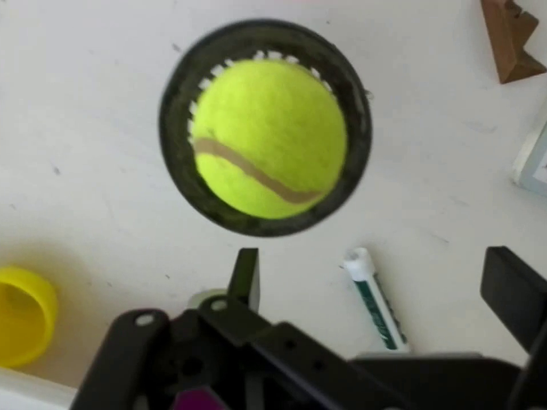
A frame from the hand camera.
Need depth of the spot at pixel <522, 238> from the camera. 30.8 centimeters
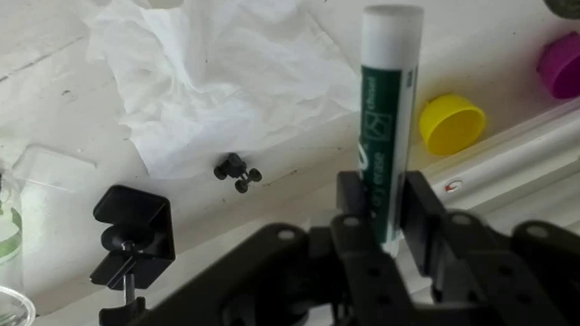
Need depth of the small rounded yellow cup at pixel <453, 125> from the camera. 43.1 centimeters
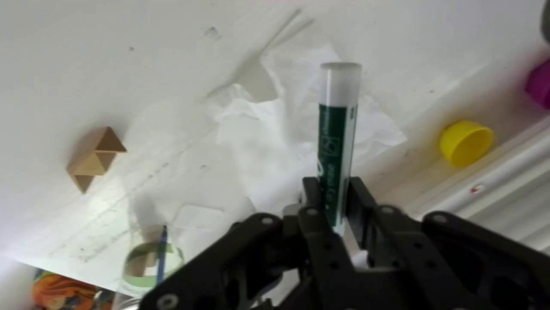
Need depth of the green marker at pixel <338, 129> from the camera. 13.6 centimeters
